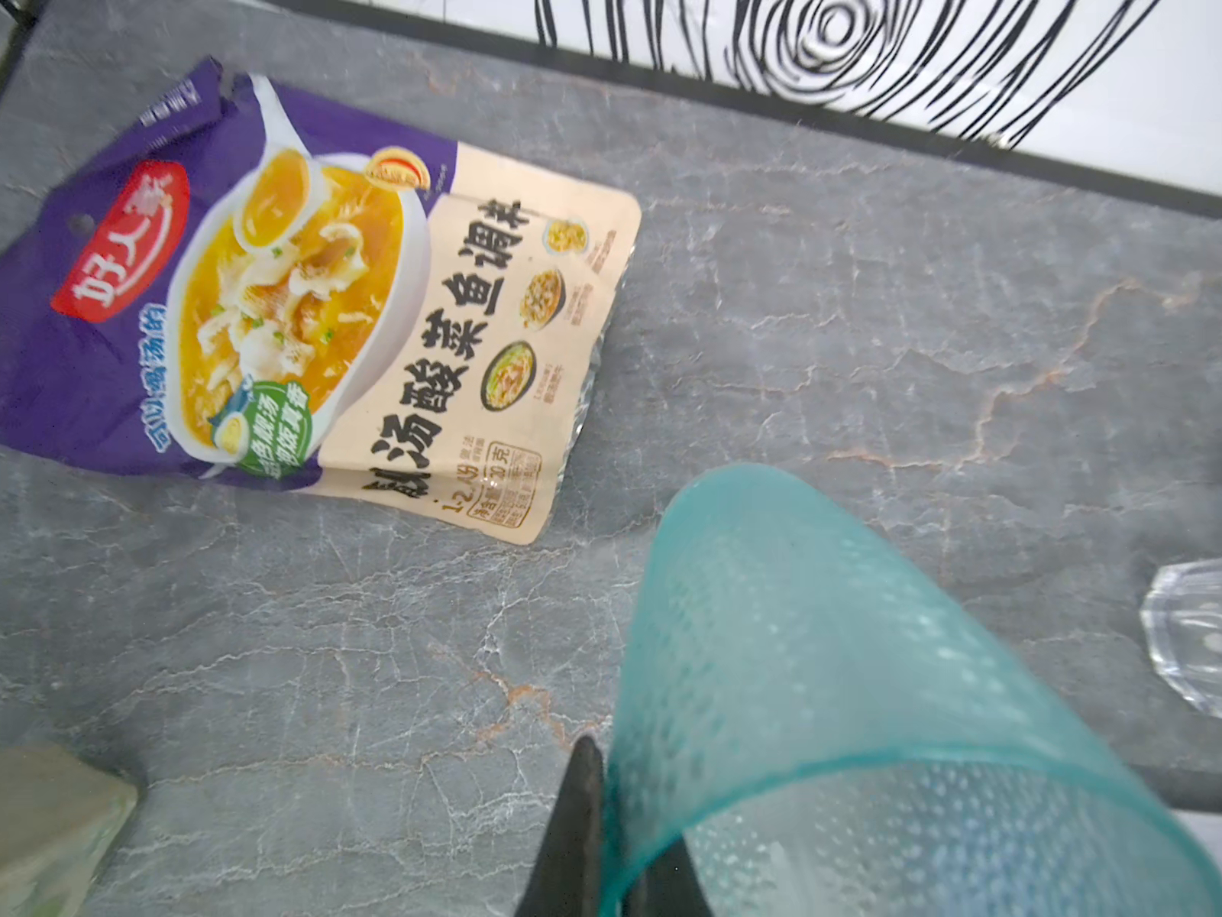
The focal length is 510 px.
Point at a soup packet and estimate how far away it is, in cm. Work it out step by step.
Pixel: (306, 297)
Opposite edges: (30, 227), (586, 407)
Size in the image = sqrt((586 - 30)**2 + (407 - 227)**2) = 584 px
True size ~ 23.7 cm
Distance from the camera = focal length * true size / size in the image = 510 * 23.7 / 584 = 20.7 cm
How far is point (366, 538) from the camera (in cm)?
20.6
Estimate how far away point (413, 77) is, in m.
0.257
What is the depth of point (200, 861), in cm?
17.5
